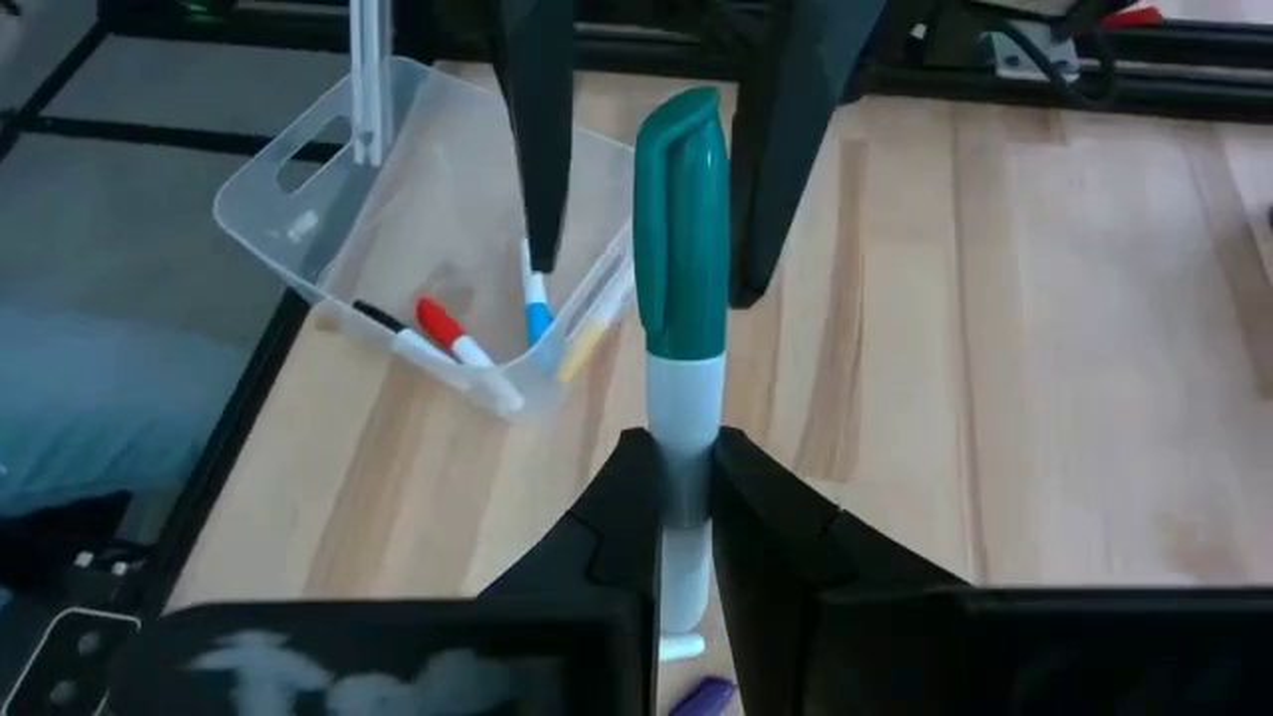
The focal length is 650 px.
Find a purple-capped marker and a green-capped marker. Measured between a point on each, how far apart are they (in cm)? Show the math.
Purple-capped marker: at (713, 685), depth ≈ 27.4 cm
Green-capped marker: at (683, 160), depth ≈ 8.4 cm
Offset across the image ≈ 16.8 cm
Depth offset = 27.4 − 8.4 = 19.0 cm
Total distance = √(offset across the image² + depth offset²) = √(16.8² + 19.0²) = 25.4 cm
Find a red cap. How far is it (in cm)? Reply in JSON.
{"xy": [440, 327], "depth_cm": 35.3}
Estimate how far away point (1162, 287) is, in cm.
35.8
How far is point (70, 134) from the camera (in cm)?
172.8
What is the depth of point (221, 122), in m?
1.72
